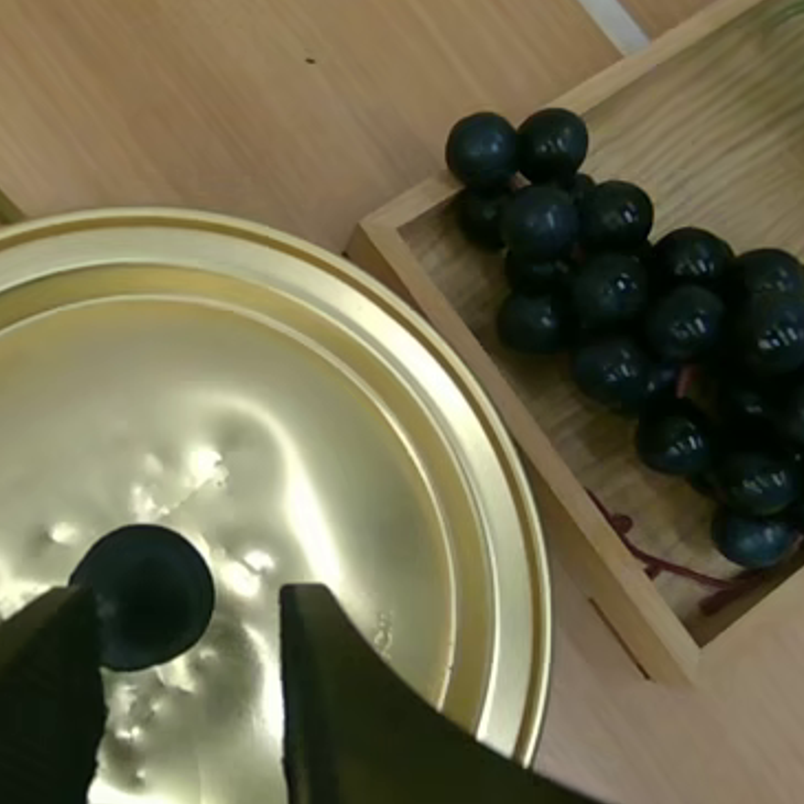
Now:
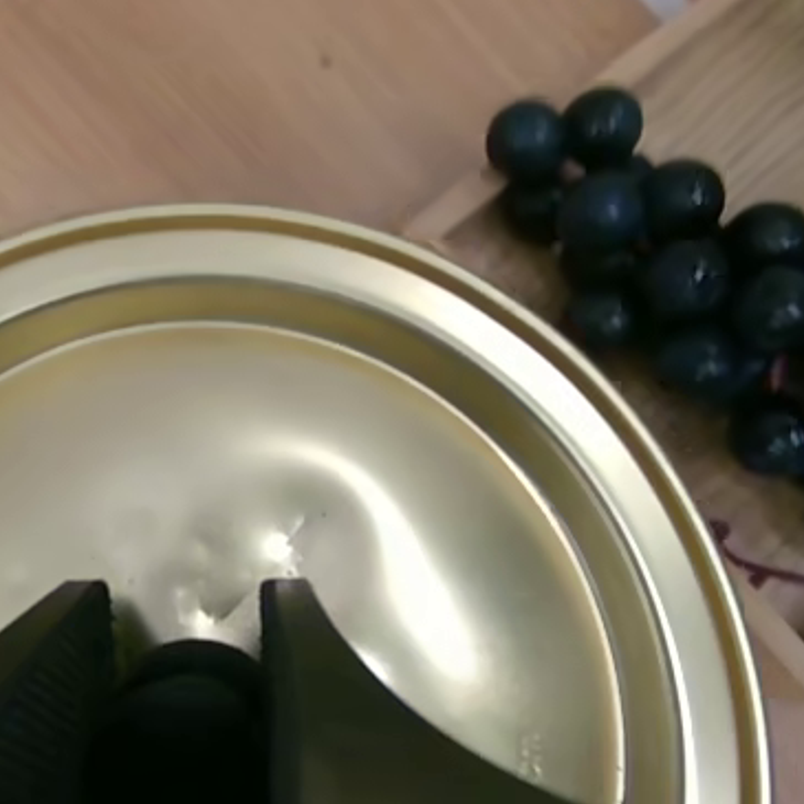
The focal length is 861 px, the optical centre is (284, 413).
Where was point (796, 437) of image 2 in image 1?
[693, 441]
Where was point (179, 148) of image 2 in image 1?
[166, 124]
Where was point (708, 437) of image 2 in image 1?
[621, 436]
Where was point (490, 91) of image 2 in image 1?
[460, 103]
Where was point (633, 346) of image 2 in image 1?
[557, 347]
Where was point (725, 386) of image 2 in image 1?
[635, 389]
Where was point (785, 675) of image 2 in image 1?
[667, 658]
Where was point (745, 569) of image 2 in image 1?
[643, 561]
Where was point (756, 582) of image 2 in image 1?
[651, 573]
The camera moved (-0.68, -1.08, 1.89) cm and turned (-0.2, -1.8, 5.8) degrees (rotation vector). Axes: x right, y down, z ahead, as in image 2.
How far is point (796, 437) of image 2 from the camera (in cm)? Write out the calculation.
In image 1: (693, 441)
Lens distortion: small
With the camera's turn undone = (693, 441) rotated by (0.2, 1.8, -5.8) degrees = (727, 395)
Disparity in x = 727 − 796 = -69 px
Pixels from centre = 727 − 284 = 443 px
Depth = (focal length × move right − pixels from centre × move ahead) ÷ disparity = (861 × (-0.68) − 443 × 1.89) ÷ (-69) = (-585.48 − 837.27) ÷ (-69) = -1422.75 ÷ (-69) = 20.6 cm
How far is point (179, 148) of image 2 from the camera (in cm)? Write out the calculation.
In image 1: (166, 124)
Lens distortion: small
With the camera's turn undone = (166, 124) rotated by (0.2, 1.8, -5.8) degrees = (165, 134)
Disparity in x = 165 − 179 = -14 px
Pixels from centre = 165 − 284 = -119 px
Depth = (focal length × move right − pixels from centre × move ahead) ÷ disparity = (861 × (-0.68) − (-119) × 1.89) ÷ (-14) = (-585.48 − (-224.91)) ÷ (-14) = -360.57 ÷ (-14) = 25.8 cm
